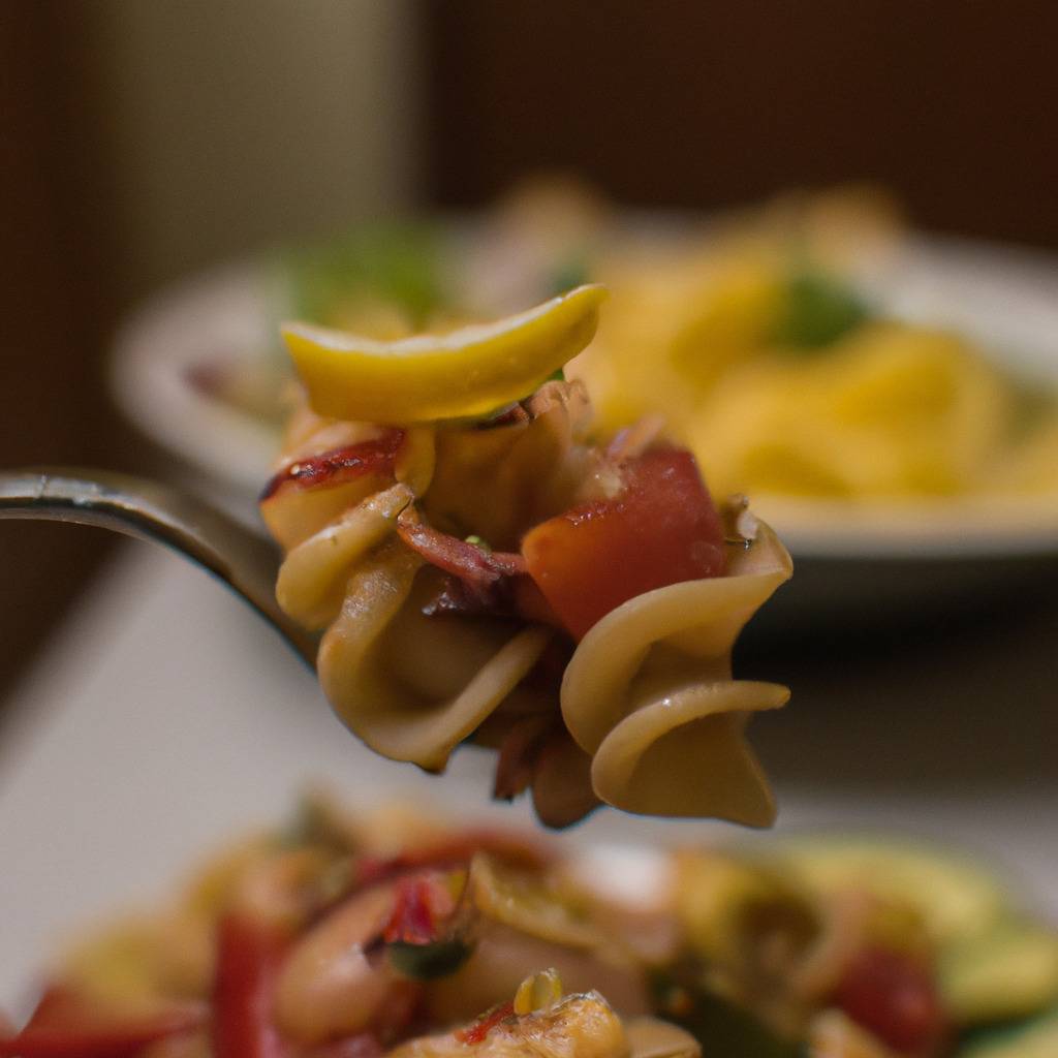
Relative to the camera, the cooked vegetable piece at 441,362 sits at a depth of 7.5 inches.
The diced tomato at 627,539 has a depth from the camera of 7.6 inches.
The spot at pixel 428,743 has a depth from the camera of 7.8 inches.
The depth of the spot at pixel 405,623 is 8.0 inches.
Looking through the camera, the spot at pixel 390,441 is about 7.8 inches away.
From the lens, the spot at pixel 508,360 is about 7.5 inches away.
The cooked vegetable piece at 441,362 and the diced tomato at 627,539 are 1.0 inches apart.
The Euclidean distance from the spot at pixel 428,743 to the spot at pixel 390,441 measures 1.2 inches.
